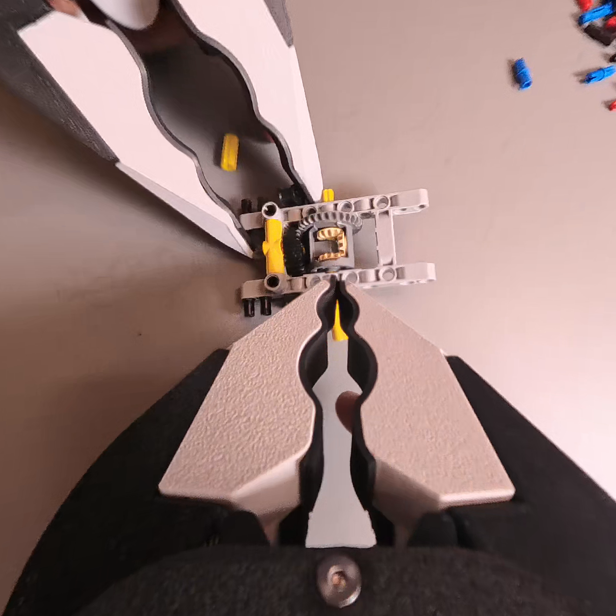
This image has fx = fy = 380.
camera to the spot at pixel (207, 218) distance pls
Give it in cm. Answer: 16.1cm
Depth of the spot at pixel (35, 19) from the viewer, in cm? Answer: 12.2cm
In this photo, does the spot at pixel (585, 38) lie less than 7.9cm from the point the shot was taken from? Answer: No
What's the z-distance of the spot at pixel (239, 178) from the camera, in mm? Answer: 196mm
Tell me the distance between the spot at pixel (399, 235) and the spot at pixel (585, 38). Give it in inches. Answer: 5.9in
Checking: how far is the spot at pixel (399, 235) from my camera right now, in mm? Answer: 183mm
